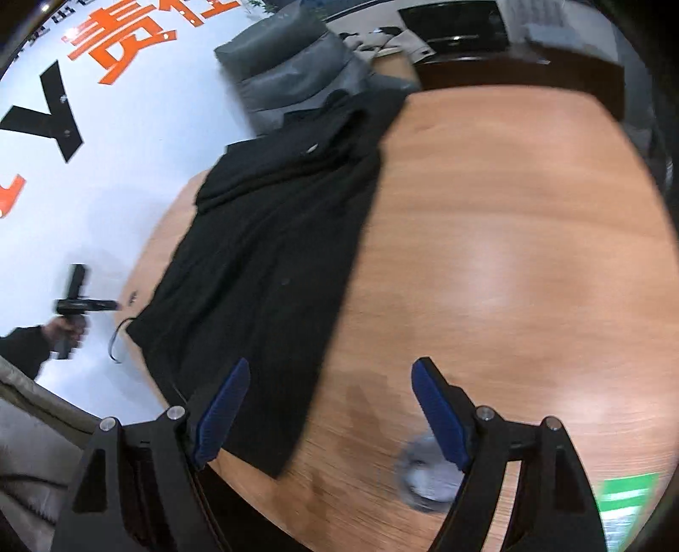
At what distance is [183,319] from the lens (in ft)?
1.148

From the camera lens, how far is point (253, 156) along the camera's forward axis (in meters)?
0.454

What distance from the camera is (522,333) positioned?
0.150 meters

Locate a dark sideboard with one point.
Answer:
[531, 68]

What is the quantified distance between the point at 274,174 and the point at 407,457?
1.399 ft

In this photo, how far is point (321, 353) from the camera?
233 millimetres

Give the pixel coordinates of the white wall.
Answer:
(152, 95)

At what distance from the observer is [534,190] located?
0.185m

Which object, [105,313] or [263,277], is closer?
[263,277]

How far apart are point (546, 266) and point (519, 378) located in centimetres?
9.3

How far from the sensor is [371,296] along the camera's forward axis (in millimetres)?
236

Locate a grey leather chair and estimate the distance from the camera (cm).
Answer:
(293,68), 87.1 cm

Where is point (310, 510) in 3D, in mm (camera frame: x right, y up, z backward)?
(-16, -187, -163)

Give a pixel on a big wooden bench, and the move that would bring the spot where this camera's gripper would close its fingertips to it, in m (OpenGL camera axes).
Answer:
[509,238], offset (0.156, 0.081, -0.056)

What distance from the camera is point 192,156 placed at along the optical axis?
1.011 metres

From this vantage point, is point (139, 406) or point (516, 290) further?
point (139, 406)

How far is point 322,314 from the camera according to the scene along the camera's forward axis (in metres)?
0.251

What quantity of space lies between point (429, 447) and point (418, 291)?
12.6 cm

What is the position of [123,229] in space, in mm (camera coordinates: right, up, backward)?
(-828, 242, -793)

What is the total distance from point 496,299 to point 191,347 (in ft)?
1.167

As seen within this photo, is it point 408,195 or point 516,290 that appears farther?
point 408,195
